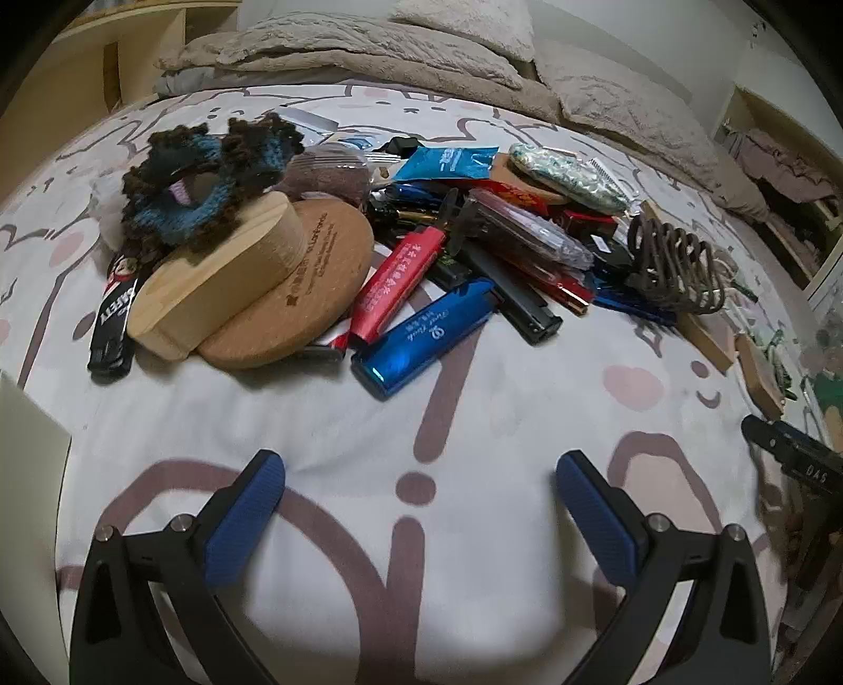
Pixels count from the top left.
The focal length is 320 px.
What's the camera depth reading for the knitted scrunchie?
approx. 98 millimetres
how far away is the wooden block from the camera in this shot
approx. 99 millimetres
Estimate depth: the cork disc.
approx. 118 millimetres
Find the depth of the red lighter at (398, 281).
approx. 145 millimetres
